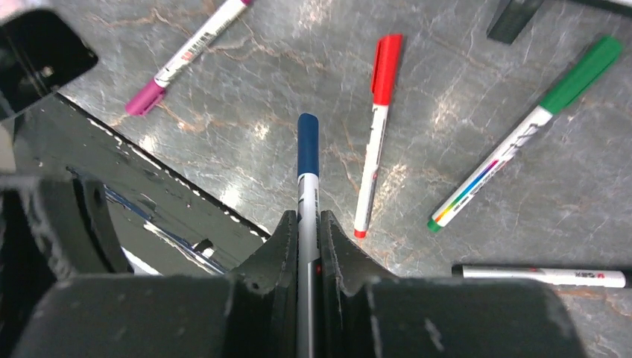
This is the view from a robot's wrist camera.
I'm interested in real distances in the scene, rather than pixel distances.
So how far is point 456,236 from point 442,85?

4.2 in.

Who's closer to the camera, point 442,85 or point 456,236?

Point 442,85.

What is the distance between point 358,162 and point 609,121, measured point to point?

5.7 in.

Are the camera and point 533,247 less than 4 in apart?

No.

